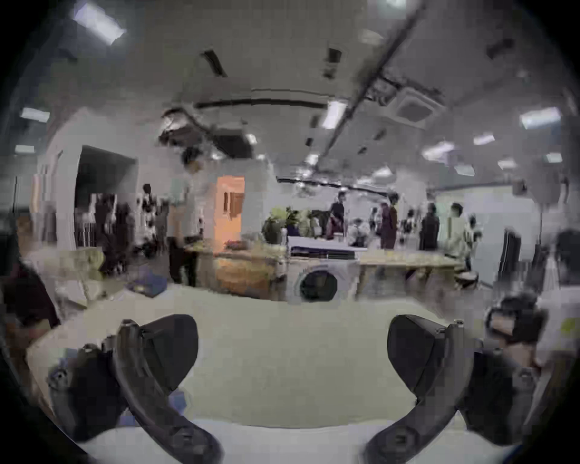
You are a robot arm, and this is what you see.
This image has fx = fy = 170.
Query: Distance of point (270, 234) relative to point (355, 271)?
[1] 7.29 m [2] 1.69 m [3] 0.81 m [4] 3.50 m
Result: 2
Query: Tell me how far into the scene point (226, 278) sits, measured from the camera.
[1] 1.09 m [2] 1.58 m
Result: 2
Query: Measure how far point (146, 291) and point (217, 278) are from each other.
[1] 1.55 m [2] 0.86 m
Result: 2
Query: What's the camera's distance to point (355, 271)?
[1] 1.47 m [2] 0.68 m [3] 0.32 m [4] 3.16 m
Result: 1
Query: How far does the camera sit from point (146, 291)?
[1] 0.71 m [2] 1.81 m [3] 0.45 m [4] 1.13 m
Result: 1
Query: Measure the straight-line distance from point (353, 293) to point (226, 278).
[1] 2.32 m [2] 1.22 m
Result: 2
